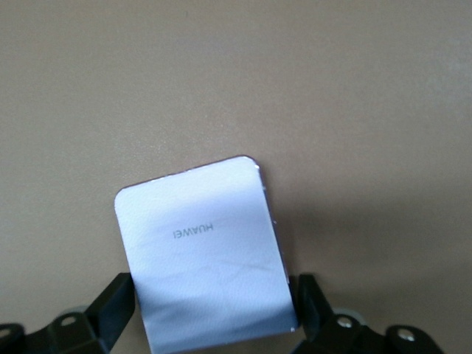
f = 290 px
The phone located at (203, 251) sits 38 mm from the gripper's fingertips.
